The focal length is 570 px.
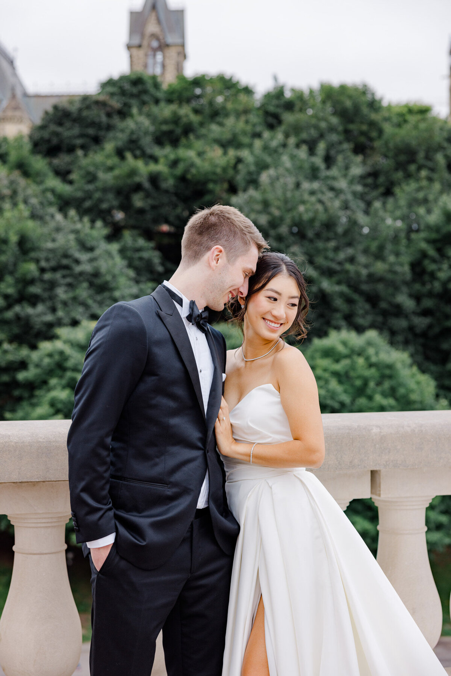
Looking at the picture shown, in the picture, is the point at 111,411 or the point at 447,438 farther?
the point at 447,438

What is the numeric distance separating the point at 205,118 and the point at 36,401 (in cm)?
1835

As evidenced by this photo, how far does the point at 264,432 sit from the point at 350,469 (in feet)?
1.47

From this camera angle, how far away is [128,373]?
1602 millimetres

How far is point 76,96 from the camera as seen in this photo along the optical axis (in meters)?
28.3

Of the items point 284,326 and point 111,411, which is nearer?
point 111,411

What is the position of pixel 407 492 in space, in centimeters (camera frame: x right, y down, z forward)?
(71, 60, 222)

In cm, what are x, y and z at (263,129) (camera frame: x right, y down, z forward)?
(158, -875, 2400)

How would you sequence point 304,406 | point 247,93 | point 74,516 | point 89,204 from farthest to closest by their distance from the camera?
point 247,93 > point 89,204 > point 304,406 > point 74,516

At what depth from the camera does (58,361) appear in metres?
12.2

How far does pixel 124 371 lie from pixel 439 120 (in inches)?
1049

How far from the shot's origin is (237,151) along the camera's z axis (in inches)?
875

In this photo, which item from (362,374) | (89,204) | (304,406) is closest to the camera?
(304,406)

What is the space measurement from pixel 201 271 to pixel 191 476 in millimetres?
651

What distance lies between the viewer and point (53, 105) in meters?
26.9

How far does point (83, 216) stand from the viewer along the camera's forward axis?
21.7 m

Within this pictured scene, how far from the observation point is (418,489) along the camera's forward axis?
7.33ft

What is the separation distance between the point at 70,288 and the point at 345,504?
1459 centimetres

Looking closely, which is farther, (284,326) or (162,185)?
(162,185)

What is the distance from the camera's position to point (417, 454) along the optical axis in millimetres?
2189

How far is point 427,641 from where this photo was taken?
6.95 ft

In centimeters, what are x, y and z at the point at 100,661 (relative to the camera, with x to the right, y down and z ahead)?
(-36, 94, 166)

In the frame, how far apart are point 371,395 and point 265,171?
10371mm
